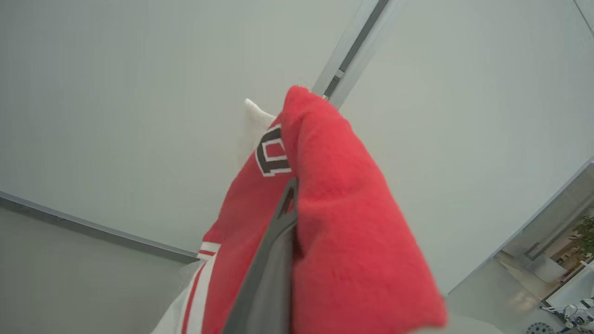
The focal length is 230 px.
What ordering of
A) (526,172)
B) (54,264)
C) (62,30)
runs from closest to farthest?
(62,30) < (54,264) < (526,172)

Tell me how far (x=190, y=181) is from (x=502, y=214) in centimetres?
99.3

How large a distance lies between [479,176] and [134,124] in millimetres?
952

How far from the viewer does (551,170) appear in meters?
0.69

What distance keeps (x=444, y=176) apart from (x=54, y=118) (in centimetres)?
101.7

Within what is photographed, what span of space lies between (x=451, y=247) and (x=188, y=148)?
0.90m

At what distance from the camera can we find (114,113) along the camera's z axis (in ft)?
1.67

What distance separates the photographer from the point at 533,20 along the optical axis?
480 millimetres

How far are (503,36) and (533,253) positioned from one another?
13.306 feet

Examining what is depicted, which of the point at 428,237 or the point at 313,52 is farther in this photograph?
the point at 428,237

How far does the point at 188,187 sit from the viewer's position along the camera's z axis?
0.59 meters

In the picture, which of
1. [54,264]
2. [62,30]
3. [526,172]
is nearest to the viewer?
[62,30]

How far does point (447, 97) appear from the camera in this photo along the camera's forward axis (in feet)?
1.85

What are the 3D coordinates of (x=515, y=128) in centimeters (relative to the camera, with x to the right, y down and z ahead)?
(61.0, -10.4, 61.6)

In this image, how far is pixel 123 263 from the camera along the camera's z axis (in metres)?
0.60

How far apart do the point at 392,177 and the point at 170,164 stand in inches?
23.53

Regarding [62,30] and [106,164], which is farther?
[106,164]

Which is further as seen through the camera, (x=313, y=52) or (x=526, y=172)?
(x=526, y=172)

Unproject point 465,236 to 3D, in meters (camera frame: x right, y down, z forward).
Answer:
(0.576, 0.247, 0.769)

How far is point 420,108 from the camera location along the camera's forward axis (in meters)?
0.57

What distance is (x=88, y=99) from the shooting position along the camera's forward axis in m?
0.49

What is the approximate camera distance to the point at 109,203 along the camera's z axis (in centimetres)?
59.2

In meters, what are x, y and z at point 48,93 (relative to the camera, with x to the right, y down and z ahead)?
(-0.552, -0.158, 0.468)
